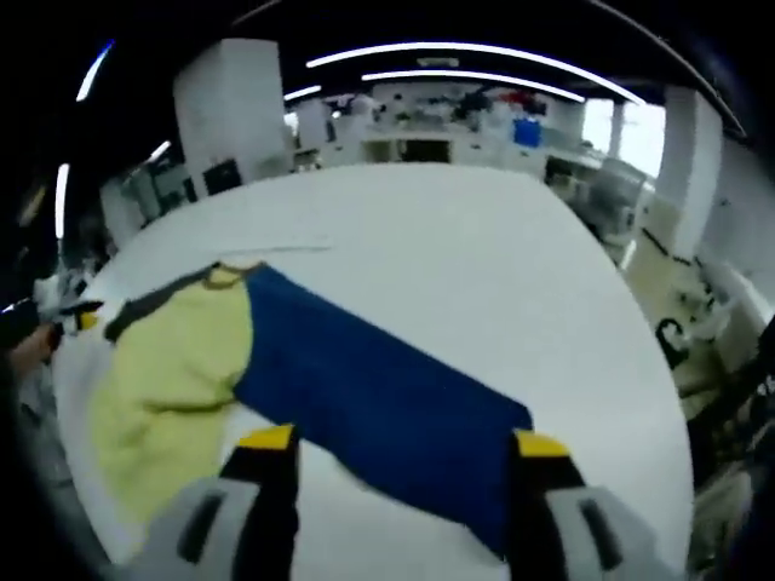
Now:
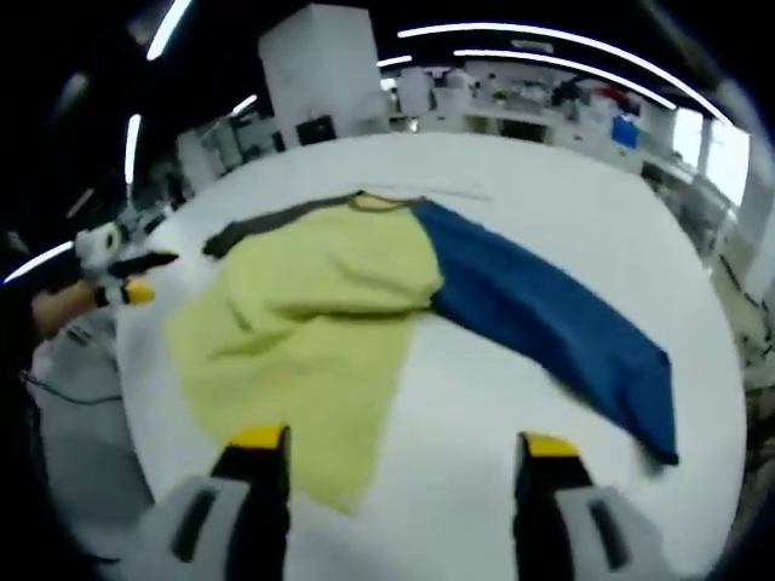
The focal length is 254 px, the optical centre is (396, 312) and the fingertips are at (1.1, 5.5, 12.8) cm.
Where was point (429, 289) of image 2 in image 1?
[232, 381]
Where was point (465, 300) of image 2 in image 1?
[266, 387]
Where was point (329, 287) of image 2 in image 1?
[171, 381]
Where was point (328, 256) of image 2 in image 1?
[176, 345]
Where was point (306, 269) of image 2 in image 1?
[161, 361]
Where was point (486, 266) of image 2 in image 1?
[295, 341]
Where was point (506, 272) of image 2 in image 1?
[311, 347]
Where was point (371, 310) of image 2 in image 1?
[192, 405]
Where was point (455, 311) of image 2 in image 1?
[257, 401]
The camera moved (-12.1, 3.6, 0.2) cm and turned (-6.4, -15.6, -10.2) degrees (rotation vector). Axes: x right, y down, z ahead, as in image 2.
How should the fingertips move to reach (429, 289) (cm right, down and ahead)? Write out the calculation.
Same point in image 1: (232, 381)
Lens distortion: too large to triangulate
Depth by eye: about 21.3 cm
Right of the camera = (x - centre x) * depth / focal length = (429 - 396) * 21.3 / 254 = 2.8 cm
Down from the camera = (y - centre y) * depth / focal length = (289 - 312) * 21.3 / 254 = -1.9 cm
Offset = (right, down, depth) - fingertips = (2.8, -1.9, 21.3) - (1.1, 5.5, 12.8) = (1.7, -7.4, 8.5) cm
Would closing now pinch that exact spot? no
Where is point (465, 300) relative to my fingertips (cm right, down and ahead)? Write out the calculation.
Same point in image 1: (266, 387)
Lens distortion: too large to triangulate
Depth by eye: about 21.2 cm
Right of the camera = (x - centre x) * depth / focal length = (465 - 396) * 21.2 / 254 = 5.8 cm
Down from the camera = (y - centre y) * depth / focal length = (300 - 312) * 21.2 / 254 = -1.0 cm
Offset = (right, down, depth) - fingertips = (5.8, -1.0, 21.2) - (1.1, 5.5, 12.8) = (4.7, -6.5, 8.4) cm
Would closing now pinch that exact spot? no
